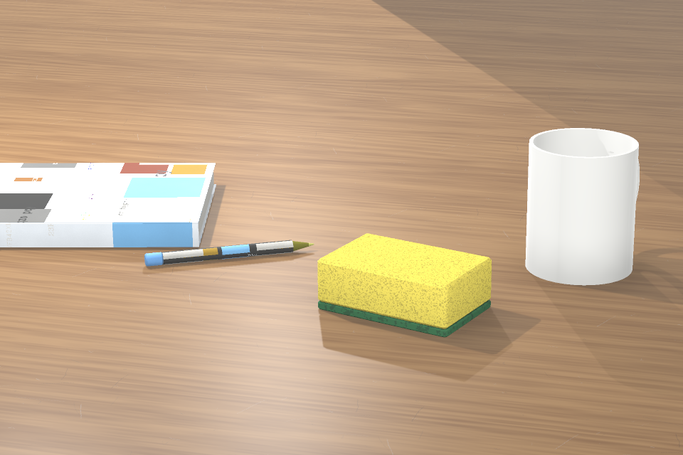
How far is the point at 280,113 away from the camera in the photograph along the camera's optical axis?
71.39 inches

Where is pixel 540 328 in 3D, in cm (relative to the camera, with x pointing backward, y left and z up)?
(-124.0, -14.5, -7.4)

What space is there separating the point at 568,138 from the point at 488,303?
0.17 meters

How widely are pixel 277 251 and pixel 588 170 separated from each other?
26.6 centimetres

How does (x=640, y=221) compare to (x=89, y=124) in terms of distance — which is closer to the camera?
(x=640, y=221)

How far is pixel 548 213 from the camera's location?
4.321ft

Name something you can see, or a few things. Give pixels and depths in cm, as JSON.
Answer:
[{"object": "mug", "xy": [581, 205], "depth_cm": 130.3}]

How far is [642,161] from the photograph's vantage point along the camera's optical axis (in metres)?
1.64

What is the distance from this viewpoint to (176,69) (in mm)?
2004

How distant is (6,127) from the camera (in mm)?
1767

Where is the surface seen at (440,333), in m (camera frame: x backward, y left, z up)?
(-1.225, -0.071, -0.076)

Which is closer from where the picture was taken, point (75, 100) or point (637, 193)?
point (637, 193)

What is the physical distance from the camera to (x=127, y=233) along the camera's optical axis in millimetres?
1410

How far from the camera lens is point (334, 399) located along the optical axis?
3.698 feet

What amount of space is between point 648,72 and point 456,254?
0.78 metres

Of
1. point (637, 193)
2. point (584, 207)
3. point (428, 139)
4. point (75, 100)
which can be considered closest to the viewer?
point (584, 207)

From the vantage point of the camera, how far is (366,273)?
4.087 ft

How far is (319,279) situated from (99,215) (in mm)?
246
